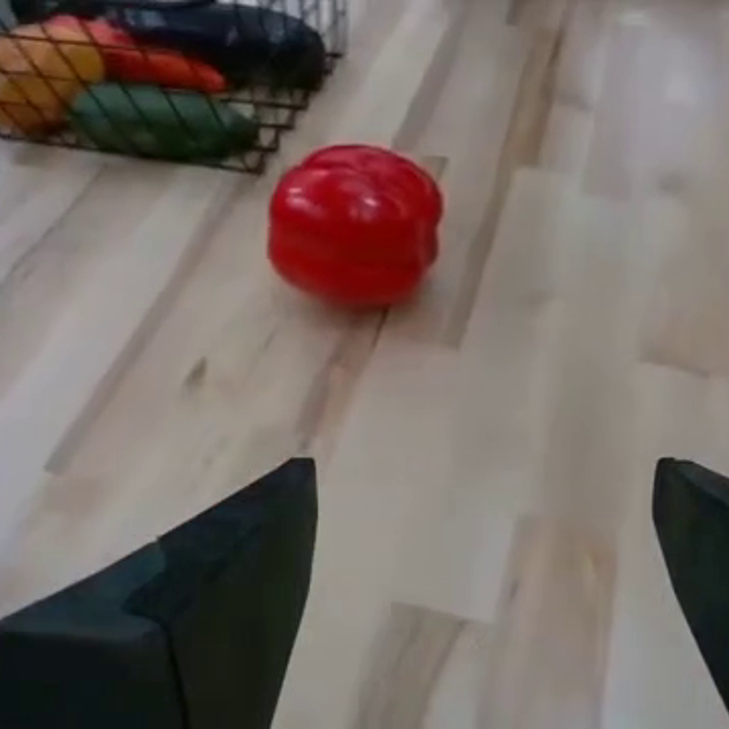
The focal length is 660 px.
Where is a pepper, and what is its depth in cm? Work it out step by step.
Location: (357, 199)
Opposite edges: (271, 214), (435, 236)
Size in the image = √((435 - 271)² + (236 - 214)²) = 165 px
Physical size ≈ 8.0 cm
Distance from the camera = focal length · physical size / size in the image = 660 · 8.0 / 165 = 32.0 cm
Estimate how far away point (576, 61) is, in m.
0.493
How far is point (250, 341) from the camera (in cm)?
34.6
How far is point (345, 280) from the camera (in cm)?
32.1
